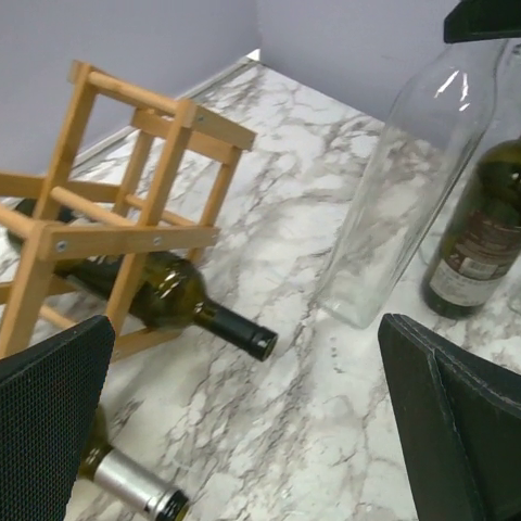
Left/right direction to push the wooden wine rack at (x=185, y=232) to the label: right.
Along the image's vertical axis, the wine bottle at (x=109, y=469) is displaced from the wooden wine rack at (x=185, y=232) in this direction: down.
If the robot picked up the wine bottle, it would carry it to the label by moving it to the right in the frame.
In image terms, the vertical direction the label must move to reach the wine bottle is down.
